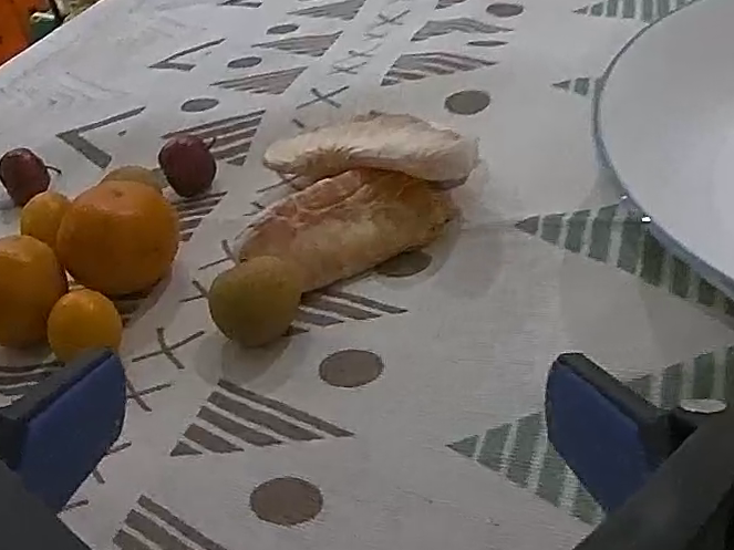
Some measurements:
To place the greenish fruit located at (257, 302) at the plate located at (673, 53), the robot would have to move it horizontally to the right in the image.
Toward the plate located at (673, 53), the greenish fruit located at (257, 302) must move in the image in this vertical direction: up.
